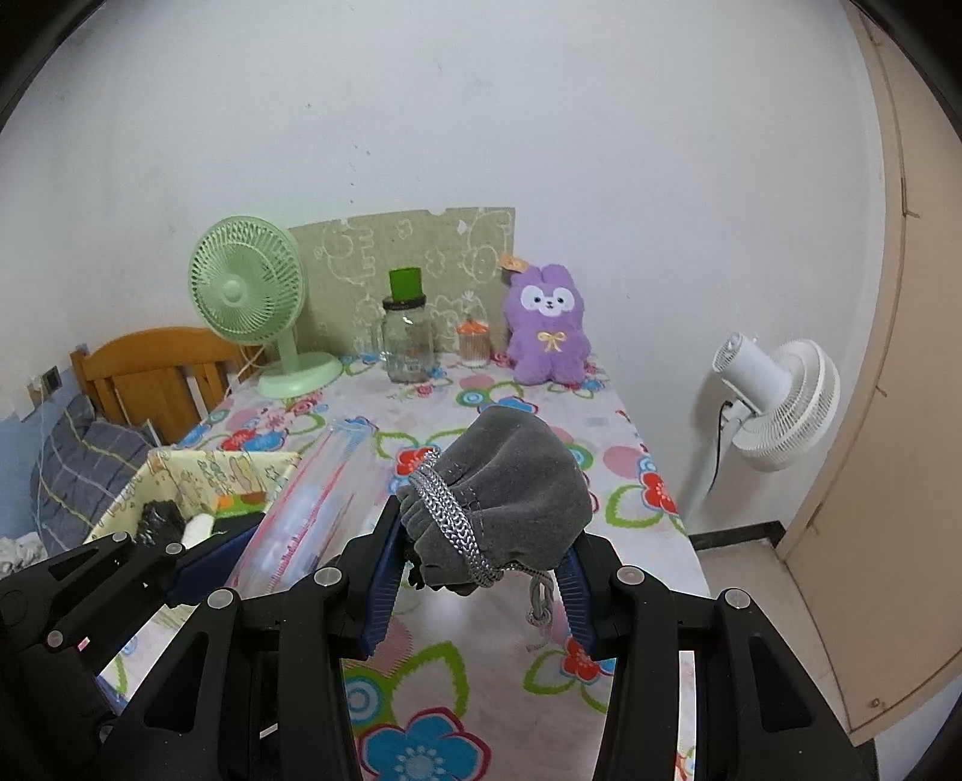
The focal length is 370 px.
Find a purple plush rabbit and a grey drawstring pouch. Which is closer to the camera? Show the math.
Purple plush rabbit: pixel (549, 345), depth ≈ 57.1 cm
Grey drawstring pouch: pixel (516, 483), depth ≈ 9.9 cm
Depths: 9.9 < 57.1
Closer: grey drawstring pouch
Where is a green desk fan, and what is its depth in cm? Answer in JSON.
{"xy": [248, 283], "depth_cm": 44.1}
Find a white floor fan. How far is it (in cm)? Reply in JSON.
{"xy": [786, 392], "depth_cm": 51.5}
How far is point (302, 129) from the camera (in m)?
0.497
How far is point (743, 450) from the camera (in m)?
0.591
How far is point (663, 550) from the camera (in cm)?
29.9
